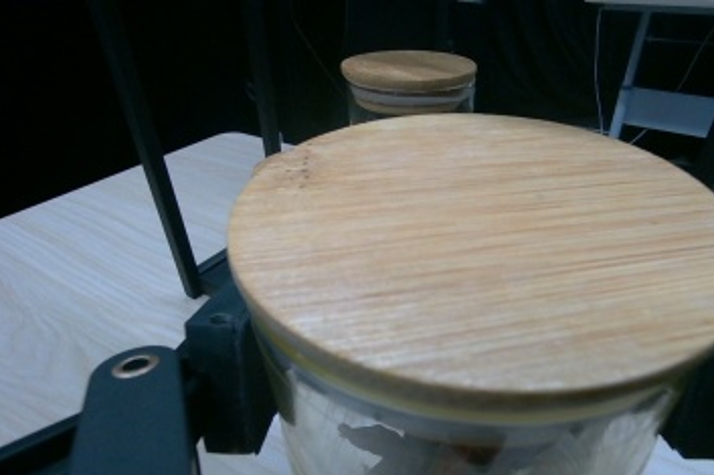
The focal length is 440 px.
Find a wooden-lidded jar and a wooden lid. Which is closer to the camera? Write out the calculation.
Wooden-lidded jar: at (405, 83), depth ~ 19.6 cm
Wooden lid: at (492, 267), depth ~ 6.0 cm
Compare the depths: 6.0 < 19.6
Closer: wooden lid
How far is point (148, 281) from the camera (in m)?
0.343
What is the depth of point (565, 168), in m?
0.084
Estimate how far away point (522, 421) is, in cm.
4.8
